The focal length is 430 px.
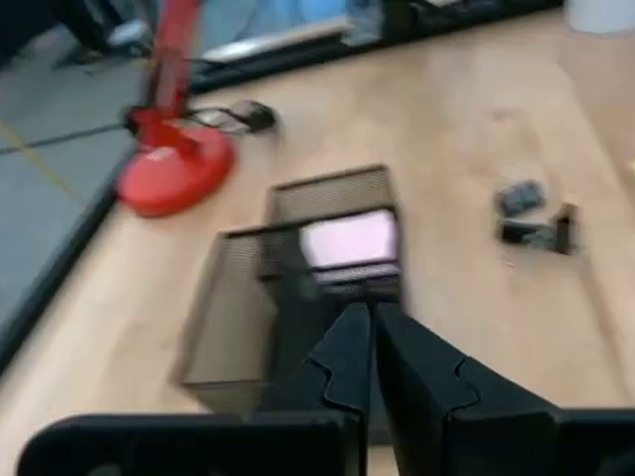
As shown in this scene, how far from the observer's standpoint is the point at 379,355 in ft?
0.315

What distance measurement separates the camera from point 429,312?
0.978 feet

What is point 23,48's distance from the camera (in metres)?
4.359

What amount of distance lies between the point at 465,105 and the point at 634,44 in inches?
7.17

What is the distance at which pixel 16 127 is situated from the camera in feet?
11.386

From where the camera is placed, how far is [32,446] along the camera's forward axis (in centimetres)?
3.6

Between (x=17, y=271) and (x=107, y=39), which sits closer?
(x=17, y=271)

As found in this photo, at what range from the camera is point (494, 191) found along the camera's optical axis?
0.357m

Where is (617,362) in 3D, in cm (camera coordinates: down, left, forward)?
(7.1, -17.0, 23.6)

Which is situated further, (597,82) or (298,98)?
(298,98)

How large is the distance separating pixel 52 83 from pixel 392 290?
4698mm

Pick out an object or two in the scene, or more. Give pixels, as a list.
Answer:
- organizer (285,311)

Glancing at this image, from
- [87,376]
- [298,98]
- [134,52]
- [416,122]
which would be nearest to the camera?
[87,376]

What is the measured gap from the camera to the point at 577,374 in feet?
0.783

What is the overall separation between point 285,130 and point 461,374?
494mm

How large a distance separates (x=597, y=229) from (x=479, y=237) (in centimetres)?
8.1

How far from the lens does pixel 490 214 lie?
341 millimetres

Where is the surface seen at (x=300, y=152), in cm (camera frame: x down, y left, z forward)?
(-9.7, 1.9, 48.9)
